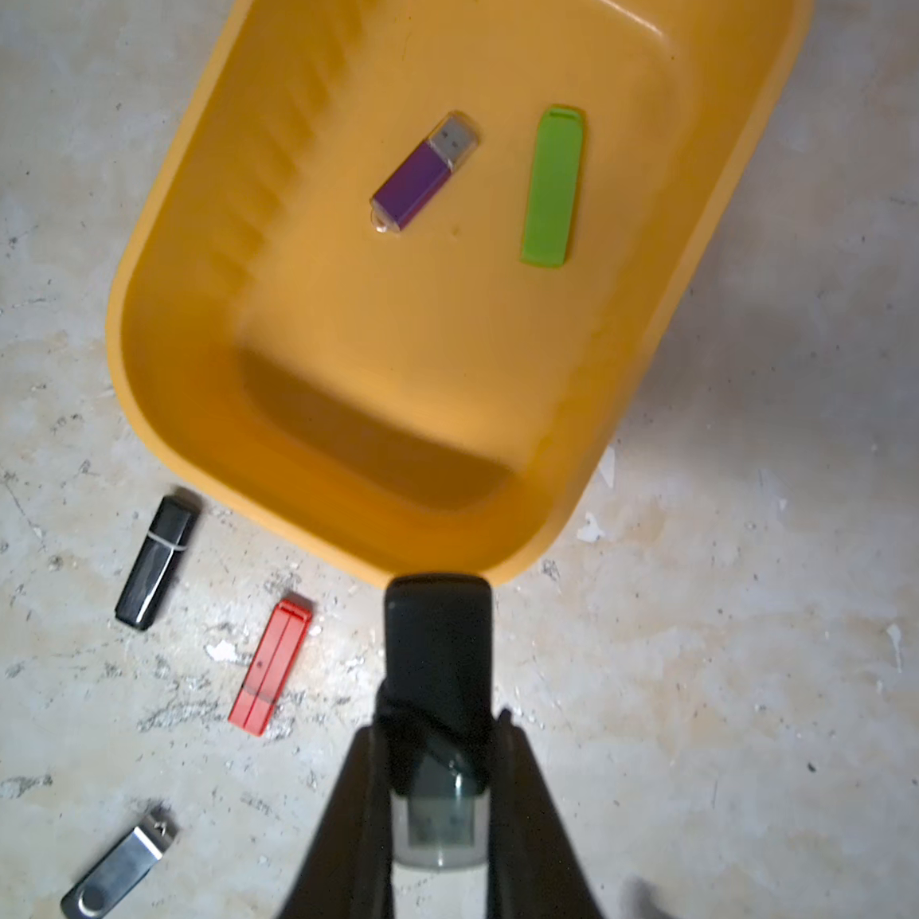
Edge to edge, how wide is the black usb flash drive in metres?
0.018 m

